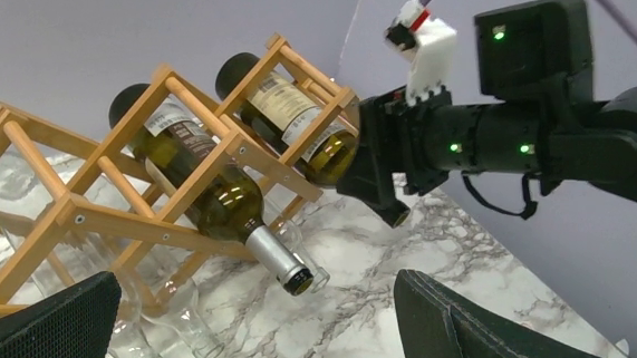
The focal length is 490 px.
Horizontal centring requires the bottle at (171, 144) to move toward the right.
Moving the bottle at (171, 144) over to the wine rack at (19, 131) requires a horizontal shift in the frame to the left.
